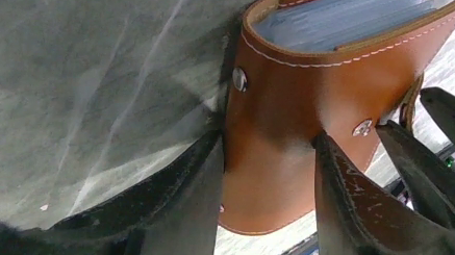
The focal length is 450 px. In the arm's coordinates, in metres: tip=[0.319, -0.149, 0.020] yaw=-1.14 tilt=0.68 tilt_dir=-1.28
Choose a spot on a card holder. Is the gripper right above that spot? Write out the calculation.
Card holder: pixel (306, 81)
Spot straight below the gripper: (269, 141)
Offset right in the image: about 0.006 m
Offset up in the image: about 0.040 m
Image right, in the arm's axes = (cos(yaw), sin(yaw)) = (cos(-1.14), sin(-1.14)) = (0.418, -0.909)
Image up, in the arm's axes = (-sin(yaw), cos(yaw)) = (0.909, 0.418)
Move = offset right * image right + offset up * image up = 0.006 * (0.418, -0.909) + 0.040 * (0.909, 0.418) = (0.039, 0.011) m
Goal = tip + move = (0.319, -0.149) + (0.039, 0.011) = (0.358, -0.138) m
Distance to move = sqrt(0.039^2 + 0.011^2) = 0.041 m
Lined up (within 0.02 m)? 0.041 >= 0.02, so no
